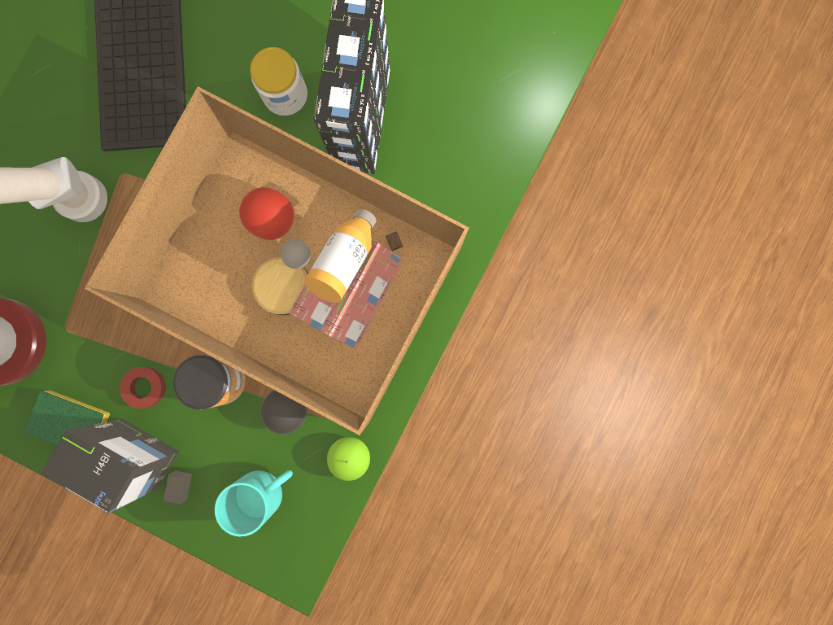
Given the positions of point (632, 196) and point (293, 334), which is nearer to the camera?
point (293, 334)

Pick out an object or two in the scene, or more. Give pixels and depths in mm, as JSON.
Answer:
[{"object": "box", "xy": [110, 463], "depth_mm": 892}, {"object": "mug", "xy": [248, 504], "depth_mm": 1056}]

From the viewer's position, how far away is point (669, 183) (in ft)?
5.775

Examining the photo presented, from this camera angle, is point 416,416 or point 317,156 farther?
point 416,416

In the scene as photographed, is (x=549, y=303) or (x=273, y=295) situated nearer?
(x=273, y=295)

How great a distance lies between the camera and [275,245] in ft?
3.545

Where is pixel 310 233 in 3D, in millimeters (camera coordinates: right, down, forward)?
(-162, -120, 1082)

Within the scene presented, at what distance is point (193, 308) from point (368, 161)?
1.139 ft

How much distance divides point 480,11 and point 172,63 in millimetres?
484

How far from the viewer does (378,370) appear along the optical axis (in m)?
1.068

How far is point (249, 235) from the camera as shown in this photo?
1081 mm

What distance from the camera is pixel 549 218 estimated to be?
5.756ft

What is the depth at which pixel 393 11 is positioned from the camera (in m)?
1.109

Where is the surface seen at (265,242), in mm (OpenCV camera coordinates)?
(-230, -106, 1081)

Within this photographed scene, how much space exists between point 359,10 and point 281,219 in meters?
0.303

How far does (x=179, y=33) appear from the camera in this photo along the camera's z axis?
109.4 cm

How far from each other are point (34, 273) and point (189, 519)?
1.455 ft

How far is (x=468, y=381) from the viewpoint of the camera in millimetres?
1728
